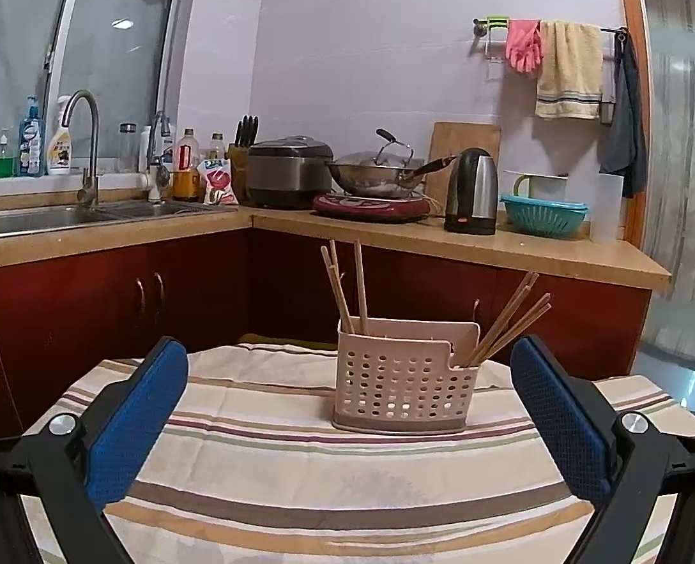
pixel (x=510, y=21) z distance from camera (centimeters): 108.1
pixel (x=483, y=402) vs pixel (x=253, y=460) closest: pixel (x=253, y=460)
depth excess of pixel (x=331, y=298) over pixel (x=269, y=544) (centimeters): 77.6
camera range to pixel (x=50, y=127) (centimeters): 104.3
pixel (x=382, y=297) z-depth (centimeters): 100.9
direct distance pixel (x=50, y=127)–pixel (x=510, y=21) (centimeters): 171.3
Euclidean distance pixel (x=253, y=460) to pixel (x=382, y=297) (centimeters): 63.2
